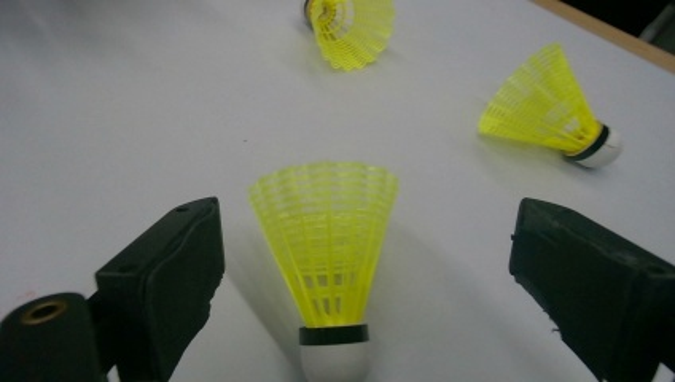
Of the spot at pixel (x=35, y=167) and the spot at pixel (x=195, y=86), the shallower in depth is the spot at pixel (x=35, y=167).
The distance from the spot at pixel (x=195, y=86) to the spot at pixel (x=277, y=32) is 9.2cm.
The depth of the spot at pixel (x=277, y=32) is 28.4cm.
